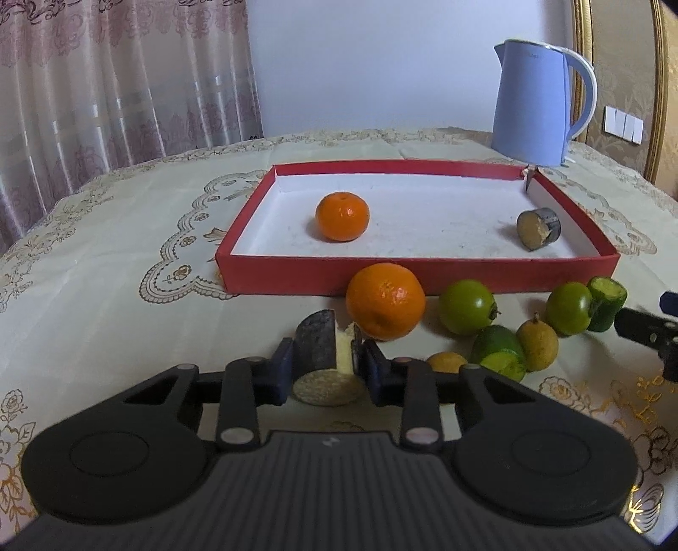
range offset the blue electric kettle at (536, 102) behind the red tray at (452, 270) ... 21 centimetres.
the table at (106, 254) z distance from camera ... 28 centimetres.
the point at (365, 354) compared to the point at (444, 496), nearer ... The point at (444, 496).
